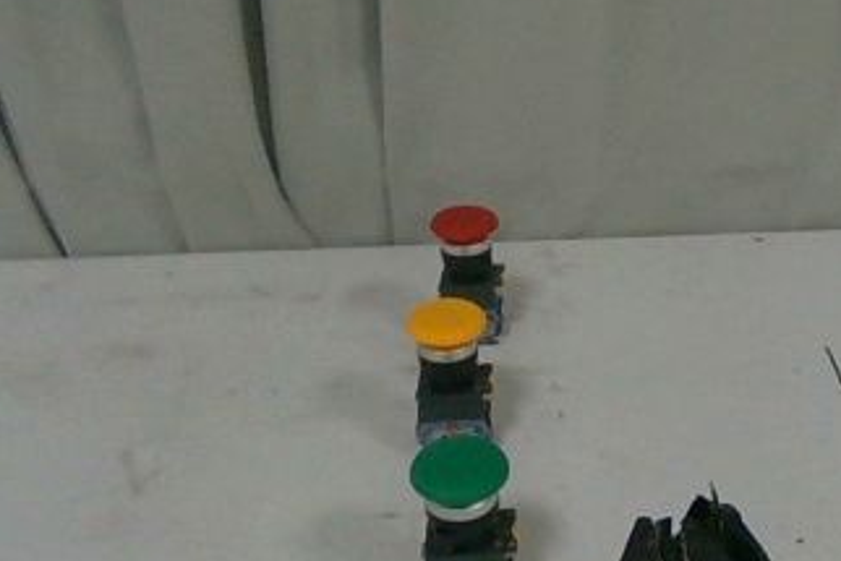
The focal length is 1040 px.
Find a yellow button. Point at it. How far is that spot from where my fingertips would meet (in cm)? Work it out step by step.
Where the fingertips would meet: at (625, 538), depth ≈ 10.0 cm
Yellow button: at (445, 324), depth ≈ 48.7 cm
Forward = object depth - fingertip depth = 48.7 - 10.0 = 38.7 cm
Right of the fingertips ≈ -5.4 cm
Down from the fingertips ≈ -1.3 cm
Total distance = √(forward² + right² + down²) = √(38.7² + (-5.4)² + (-1.3)²) = 39.1 cm
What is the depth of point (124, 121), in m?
0.65
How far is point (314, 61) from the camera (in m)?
0.62
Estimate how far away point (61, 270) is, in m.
0.70
